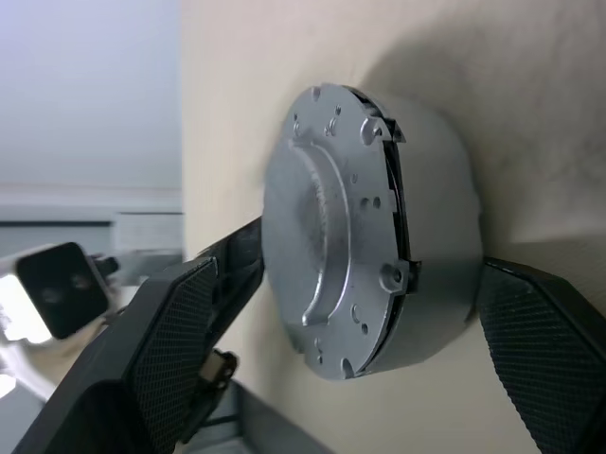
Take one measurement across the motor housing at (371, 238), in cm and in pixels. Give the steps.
Actual span ≈ 7.1 cm
Opposite edges: (360, 92), (381, 371)
Span in pixels = √((381 − 360)² + (371 − 92)²) = 280 px
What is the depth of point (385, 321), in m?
0.082
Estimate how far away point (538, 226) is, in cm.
9.4
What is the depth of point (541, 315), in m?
0.071
